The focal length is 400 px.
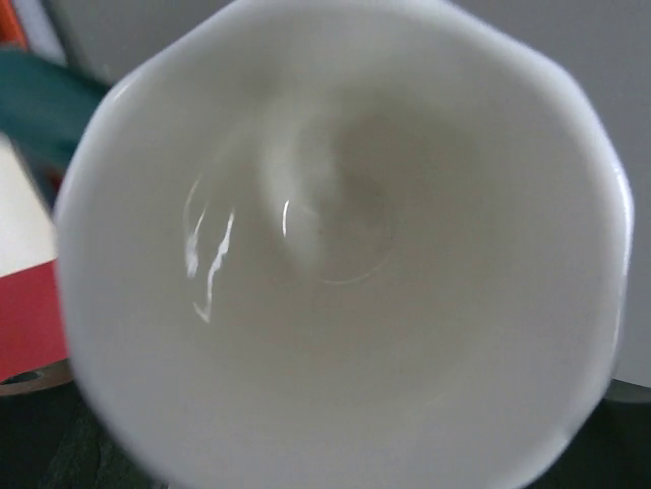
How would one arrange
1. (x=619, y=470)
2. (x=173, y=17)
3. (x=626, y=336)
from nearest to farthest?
(x=619, y=470) → (x=173, y=17) → (x=626, y=336)

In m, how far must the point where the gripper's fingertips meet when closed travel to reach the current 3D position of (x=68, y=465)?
0.093

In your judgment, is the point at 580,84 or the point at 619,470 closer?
the point at 619,470

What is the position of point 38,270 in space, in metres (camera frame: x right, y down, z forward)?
(-0.115, 0.009, 0.158)

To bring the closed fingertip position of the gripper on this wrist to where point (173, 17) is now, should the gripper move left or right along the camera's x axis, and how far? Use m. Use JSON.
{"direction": "left", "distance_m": 0.054}

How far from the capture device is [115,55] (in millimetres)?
151

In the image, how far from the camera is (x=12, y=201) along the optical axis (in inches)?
5.93

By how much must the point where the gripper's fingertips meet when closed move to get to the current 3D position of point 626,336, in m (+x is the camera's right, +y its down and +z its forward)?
(0.148, 0.022, 0.040)

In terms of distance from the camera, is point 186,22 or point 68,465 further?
point 186,22

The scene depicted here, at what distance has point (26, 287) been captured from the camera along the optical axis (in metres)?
0.160

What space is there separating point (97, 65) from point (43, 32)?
0.018m

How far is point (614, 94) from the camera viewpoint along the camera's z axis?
0.164m

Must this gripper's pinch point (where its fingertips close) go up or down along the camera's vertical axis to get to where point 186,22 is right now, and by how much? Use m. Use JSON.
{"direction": "up", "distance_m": 0.106}

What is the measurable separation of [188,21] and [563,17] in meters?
0.147

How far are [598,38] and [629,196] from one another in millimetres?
67

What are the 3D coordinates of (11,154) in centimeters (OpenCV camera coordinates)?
(-11.6, -3.4, 14.5)

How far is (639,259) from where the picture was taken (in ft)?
0.592

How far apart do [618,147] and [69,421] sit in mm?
210

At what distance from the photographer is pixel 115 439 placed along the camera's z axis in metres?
0.078

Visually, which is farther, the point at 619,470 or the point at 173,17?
the point at 173,17

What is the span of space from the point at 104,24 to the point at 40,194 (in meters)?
0.068

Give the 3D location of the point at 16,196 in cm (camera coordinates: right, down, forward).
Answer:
(-11.7, -2.0, 15.0)

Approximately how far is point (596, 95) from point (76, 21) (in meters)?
0.208

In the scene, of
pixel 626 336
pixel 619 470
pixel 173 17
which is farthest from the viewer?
pixel 626 336

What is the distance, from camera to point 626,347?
0.623 feet

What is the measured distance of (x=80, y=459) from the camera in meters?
0.068

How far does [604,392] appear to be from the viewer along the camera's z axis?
0.064 meters
